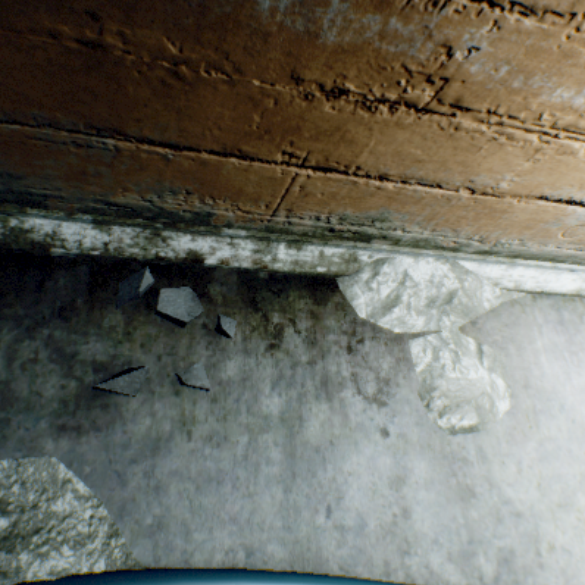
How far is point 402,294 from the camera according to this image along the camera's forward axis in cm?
209

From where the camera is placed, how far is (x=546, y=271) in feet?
7.66

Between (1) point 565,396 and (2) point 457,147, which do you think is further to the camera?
(1) point 565,396

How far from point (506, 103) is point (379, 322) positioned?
1056mm

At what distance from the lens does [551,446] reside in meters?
2.13

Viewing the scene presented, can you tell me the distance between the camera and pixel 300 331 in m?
1.94

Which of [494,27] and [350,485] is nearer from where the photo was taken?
[494,27]

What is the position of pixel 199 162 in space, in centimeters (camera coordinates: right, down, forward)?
(-29, -41, 141)

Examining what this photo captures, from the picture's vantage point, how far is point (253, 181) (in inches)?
60.0

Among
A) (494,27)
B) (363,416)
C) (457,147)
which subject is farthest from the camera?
(363,416)

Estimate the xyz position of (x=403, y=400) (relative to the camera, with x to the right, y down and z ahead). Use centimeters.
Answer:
(45, 43, 198)

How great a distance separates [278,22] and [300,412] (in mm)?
1338

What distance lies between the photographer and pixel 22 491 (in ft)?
4.73

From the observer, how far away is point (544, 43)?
1.07 m

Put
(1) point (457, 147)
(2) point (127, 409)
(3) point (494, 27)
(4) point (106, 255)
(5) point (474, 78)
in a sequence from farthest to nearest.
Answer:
(4) point (106, 255) → (2) point (127, 409) → (1) point (457, 147) → (5) point (474, 78) → (3) point (494, 27)

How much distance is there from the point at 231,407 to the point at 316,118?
1.06 meters

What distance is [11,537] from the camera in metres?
1.38

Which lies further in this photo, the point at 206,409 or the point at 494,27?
the point at 206,409

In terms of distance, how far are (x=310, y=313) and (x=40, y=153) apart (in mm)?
1160

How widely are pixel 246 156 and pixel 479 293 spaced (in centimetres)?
140

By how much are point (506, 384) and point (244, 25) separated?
186 cm

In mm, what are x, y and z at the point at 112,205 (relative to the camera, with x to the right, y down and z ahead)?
(-632, -311, 1604)

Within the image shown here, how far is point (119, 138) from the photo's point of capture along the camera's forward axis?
1288mm
